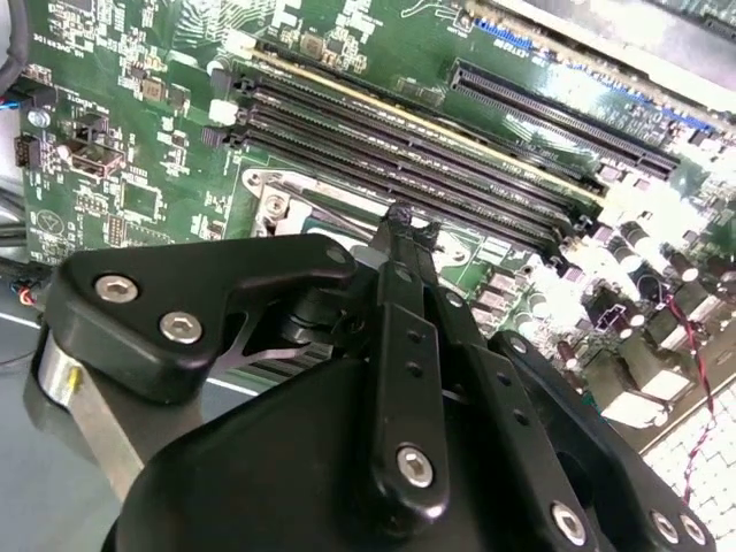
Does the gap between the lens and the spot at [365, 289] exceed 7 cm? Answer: Yes
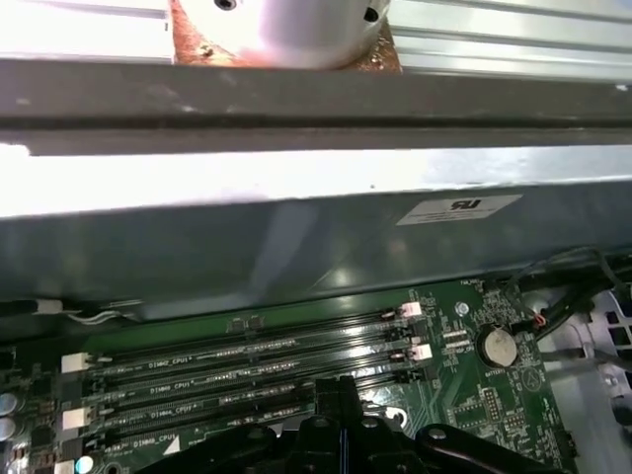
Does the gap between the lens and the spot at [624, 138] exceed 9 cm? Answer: No
